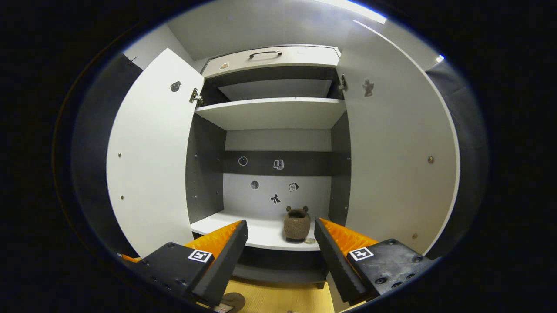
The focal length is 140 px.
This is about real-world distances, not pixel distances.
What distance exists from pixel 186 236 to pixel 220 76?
63.8 centimetres

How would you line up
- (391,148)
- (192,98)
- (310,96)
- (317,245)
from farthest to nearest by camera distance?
(310,96) → (192,98) → (317,245) → (391,148)

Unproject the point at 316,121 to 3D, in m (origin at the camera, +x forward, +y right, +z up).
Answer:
(0.501, 0.142, 0.170)

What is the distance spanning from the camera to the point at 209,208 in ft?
1.600

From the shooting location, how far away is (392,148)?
0.152 metres

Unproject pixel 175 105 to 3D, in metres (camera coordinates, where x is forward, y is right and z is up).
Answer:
(0.280, -0.296, 0.175)

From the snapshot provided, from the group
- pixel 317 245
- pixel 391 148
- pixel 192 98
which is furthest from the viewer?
pixel 192 98

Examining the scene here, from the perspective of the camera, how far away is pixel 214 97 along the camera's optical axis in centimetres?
48.3

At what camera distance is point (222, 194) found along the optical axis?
0.597 m

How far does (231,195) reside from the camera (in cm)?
60.2

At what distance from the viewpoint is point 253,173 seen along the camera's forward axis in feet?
1.972

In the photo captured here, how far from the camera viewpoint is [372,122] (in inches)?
8.13

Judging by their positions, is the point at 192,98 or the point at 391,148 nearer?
the point at 391,148

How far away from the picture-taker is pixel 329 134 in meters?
0.580

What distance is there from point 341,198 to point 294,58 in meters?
0.546

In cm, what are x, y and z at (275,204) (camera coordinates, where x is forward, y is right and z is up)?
(57.4, -1.6, -22.2)

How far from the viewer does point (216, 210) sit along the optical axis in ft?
1.760

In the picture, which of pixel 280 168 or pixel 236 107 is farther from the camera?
pixel 280 168

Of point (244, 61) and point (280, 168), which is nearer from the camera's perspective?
point (244, 61)

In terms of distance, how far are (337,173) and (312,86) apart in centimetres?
39.9

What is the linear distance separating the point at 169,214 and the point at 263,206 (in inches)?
15.82

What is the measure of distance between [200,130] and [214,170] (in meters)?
0.204

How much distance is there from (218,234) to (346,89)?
0.435 metres
